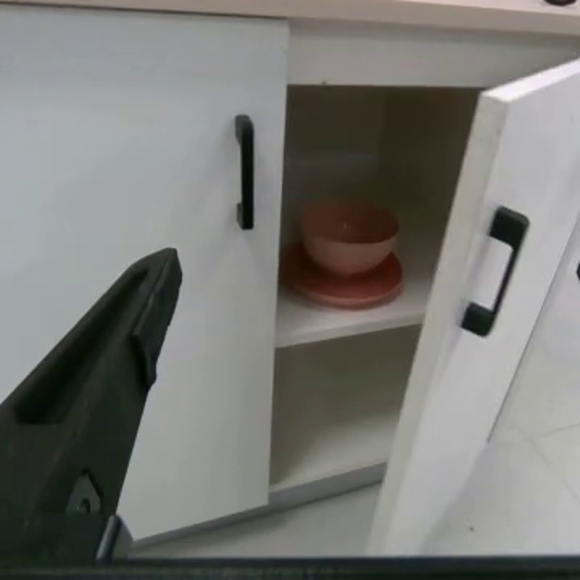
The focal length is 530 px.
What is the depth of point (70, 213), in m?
0.438
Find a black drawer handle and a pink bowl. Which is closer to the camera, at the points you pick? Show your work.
Black drawer handle: at (511, 224), depth ≈ 34.6 cm
Pink bowl: at (350, 231), depth ≈ 79.9 cm
Compare the depths: 34.6 < 79.9
Closer to the camera: black drawer handle
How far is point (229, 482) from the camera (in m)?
0.712
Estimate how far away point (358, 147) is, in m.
1.084
